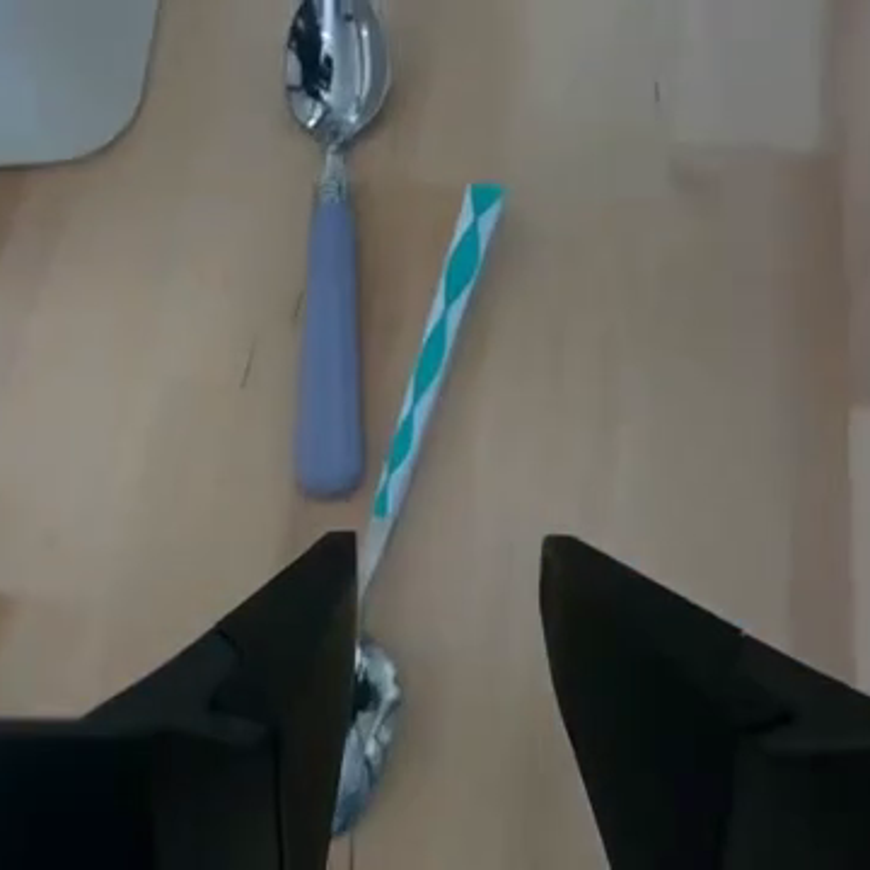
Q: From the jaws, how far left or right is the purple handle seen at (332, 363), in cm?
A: Left 2.6 cm
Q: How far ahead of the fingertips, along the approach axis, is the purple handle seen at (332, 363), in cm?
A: Roughly 11.1 cm
